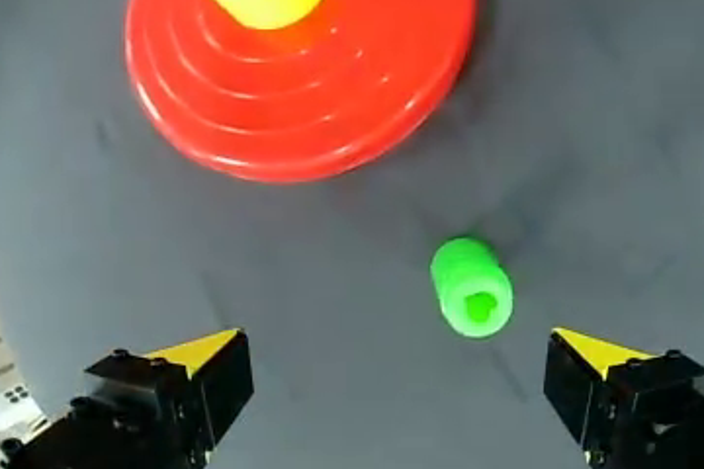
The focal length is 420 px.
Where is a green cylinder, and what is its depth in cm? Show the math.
Location: (472, 284)
Edges: (439, 296), (507, 277)
Size in pixels = √((507 - 439)² + (296 - 277)²) = 71 px
Physical size ≈ 2.3 cm
Depth = focal length · physical size / size in pixels = 420 · 2.3 / 71 = 13.6 cm
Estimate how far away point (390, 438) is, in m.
0.184
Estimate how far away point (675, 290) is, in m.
0.177
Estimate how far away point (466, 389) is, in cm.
18.2
